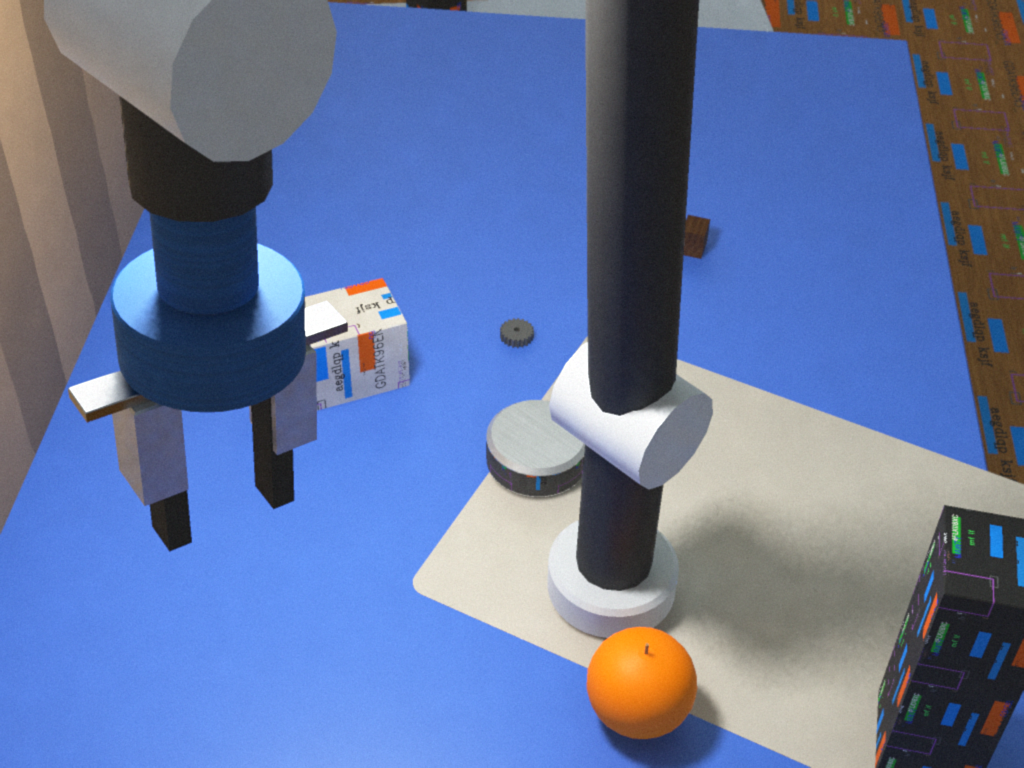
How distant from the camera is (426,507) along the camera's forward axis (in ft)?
3.87

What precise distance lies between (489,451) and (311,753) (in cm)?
29.1

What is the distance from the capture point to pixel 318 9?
53.6 centimetres

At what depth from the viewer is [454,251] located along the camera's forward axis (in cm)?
141.2

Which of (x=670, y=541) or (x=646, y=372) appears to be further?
(x=670, y=541)

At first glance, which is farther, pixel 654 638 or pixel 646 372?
pixel 654 638

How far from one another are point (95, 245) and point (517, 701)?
585mm

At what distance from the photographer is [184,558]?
113.9cm

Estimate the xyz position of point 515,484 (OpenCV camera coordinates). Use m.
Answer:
(0.003, 0.082, 1.180)

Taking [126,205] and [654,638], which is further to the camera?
[126,205]

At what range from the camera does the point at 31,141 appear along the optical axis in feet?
3.78

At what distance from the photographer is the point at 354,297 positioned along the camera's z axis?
1247mm

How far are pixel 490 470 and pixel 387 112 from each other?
539 mm

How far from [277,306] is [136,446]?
9.0 centimetres

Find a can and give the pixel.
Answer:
[532, 451]

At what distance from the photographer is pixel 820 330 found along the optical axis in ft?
4.40

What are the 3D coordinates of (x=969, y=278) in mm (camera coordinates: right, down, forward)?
(815, -188, 2587)

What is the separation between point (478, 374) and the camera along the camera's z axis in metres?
1.29

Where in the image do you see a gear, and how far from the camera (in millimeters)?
[516, 333], 1317 millimeters
